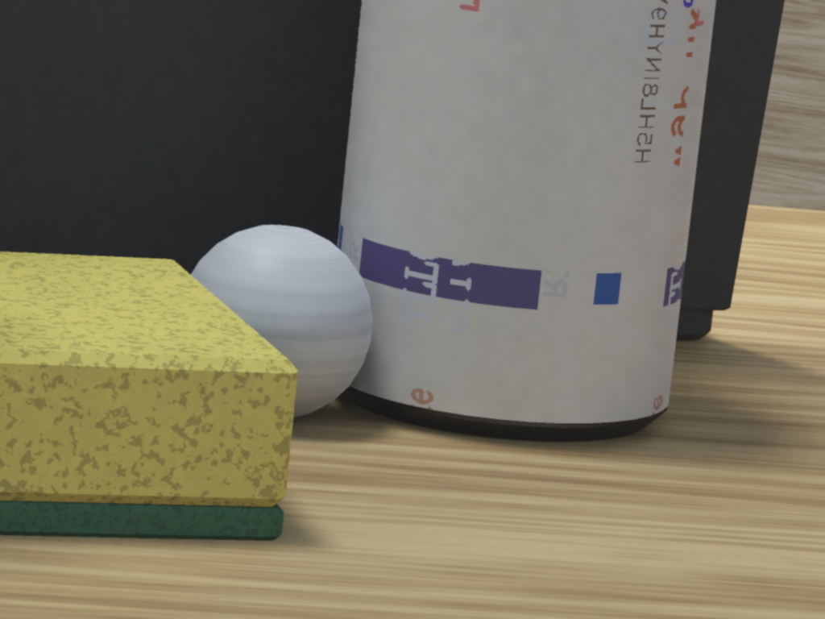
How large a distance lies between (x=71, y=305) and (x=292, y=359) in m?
0.07

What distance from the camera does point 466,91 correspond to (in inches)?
27.35

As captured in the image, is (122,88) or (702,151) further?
(702,151)

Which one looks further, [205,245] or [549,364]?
[205,245]

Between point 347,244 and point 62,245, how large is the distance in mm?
65

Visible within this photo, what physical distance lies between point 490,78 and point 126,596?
16.8 cm

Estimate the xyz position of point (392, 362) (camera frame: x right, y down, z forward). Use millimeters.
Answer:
(-4, 11, 711)

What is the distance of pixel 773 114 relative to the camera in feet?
10.38

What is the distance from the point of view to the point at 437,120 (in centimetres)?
69.8

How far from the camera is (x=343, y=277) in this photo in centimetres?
69.6

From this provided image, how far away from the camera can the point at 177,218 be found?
755 millimetres

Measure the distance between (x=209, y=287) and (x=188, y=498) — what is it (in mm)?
95

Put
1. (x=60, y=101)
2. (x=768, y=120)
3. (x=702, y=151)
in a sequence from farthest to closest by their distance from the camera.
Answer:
1. (x=768, y=120)
2. (x=702, y=151)
3. (x=60, y=101)

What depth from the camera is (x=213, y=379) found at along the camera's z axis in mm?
602

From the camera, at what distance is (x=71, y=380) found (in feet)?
1.95

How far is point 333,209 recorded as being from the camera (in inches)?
30.47

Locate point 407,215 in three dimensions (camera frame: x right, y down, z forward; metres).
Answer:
(-0.001, -0.019, 0.705)

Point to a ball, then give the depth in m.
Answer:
(296, 304), 0.687 m
